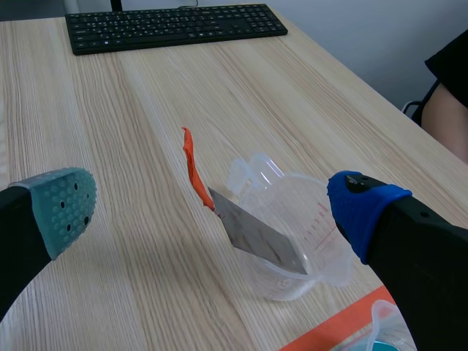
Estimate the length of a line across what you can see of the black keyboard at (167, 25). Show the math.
True size ≈ 41.9 cm
Endpoints: (69, 35), (275, 16)
Size in pixels = √((275 - 69)² + (35 - 16)²) = 207 px
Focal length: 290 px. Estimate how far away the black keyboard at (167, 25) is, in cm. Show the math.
Depth = focal length × true size / size in pixels = 290 × 41.9 / 207 = 58.7 cm
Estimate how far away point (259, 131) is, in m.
0.41
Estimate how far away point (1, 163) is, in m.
0.32
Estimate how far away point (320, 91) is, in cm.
49.7
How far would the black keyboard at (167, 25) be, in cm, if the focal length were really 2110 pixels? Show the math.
Depth = focal length × true size / size in pixels = 2110 × 41.9 / 207 = 427.1 cm
